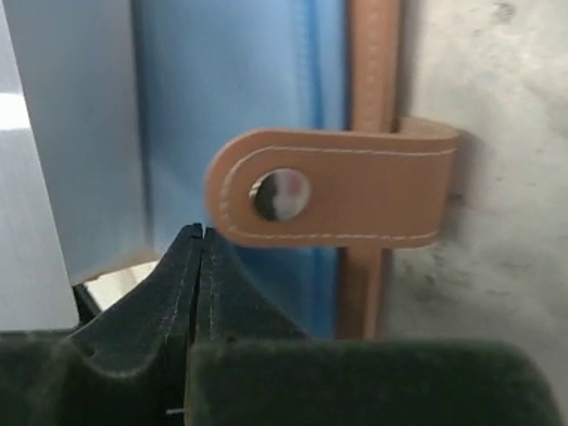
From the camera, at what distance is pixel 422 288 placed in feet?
0.412

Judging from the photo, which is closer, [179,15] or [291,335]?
[291,335]

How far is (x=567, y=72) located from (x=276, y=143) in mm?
46

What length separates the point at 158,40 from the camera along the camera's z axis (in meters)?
0.146

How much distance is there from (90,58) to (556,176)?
0.111 meters

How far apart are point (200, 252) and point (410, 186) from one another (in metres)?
0.048

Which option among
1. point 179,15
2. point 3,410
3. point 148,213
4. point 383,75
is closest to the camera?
point 3,410

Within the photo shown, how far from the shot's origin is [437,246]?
11.9cm

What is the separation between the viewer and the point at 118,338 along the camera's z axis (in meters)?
0.080

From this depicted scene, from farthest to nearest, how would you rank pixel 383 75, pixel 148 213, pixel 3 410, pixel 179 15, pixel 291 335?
pixel 148 213 → pixel 179 15 → pixel 383 75 → pixel 291 335 → pixel 3 410

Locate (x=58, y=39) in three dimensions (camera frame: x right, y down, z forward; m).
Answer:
(-0.056, -0.043, 0.138)

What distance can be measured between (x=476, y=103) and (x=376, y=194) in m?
0.025

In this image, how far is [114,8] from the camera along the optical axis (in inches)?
5.80

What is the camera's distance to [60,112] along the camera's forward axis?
144mm

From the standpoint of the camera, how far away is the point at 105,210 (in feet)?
0.536

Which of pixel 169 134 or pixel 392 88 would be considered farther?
pixel 169 134

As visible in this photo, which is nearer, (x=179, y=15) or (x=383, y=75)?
(x=383, y=75)

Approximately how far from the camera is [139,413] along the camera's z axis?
4.7cm

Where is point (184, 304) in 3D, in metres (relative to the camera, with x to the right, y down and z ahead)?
(-0.016, 0.015, 0.095)

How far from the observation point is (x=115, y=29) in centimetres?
14.9

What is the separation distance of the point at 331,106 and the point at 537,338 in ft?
0.184

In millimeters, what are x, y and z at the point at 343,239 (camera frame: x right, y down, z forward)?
(10, 4, 102)

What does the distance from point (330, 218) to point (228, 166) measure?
0.020 metres
